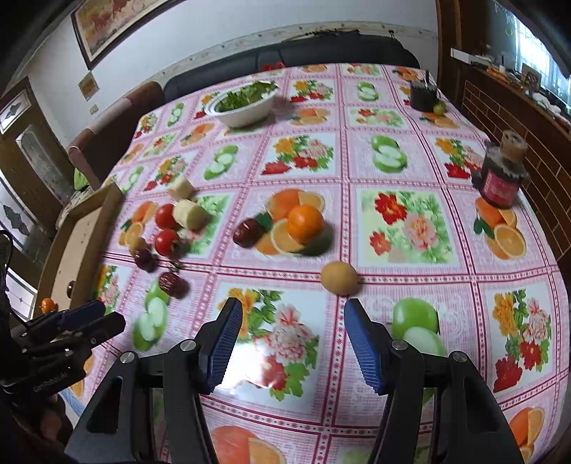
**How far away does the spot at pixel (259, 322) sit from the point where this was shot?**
17.0 cm

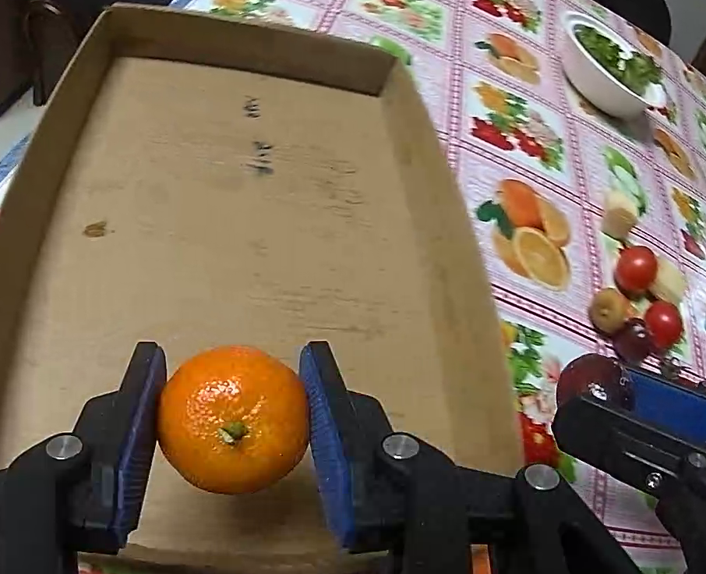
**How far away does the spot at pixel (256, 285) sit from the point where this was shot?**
21.4 cm

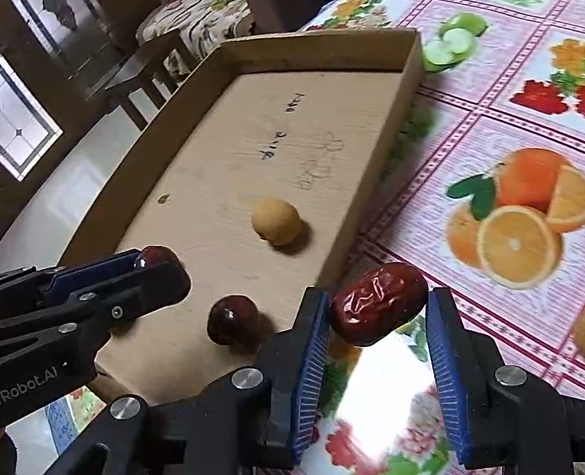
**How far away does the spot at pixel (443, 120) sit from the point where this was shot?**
25.3 cm

